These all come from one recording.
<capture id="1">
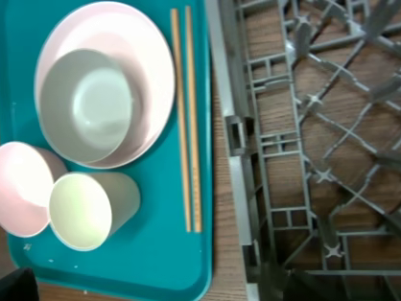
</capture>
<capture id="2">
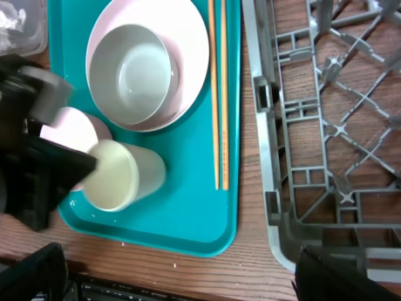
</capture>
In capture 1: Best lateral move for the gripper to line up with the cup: left.
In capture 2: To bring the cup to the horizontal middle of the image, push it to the right.
